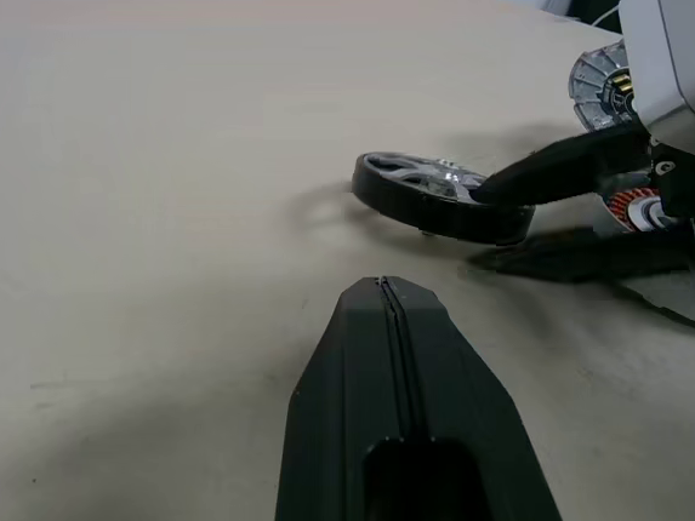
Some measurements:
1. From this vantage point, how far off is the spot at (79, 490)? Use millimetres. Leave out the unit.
115
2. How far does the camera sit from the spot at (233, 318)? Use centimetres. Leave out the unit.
16.5
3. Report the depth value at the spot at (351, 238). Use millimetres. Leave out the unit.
211
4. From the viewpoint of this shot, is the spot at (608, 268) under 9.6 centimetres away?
No
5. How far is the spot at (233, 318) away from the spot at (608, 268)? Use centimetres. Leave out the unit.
14.3
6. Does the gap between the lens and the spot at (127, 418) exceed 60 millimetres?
Yes
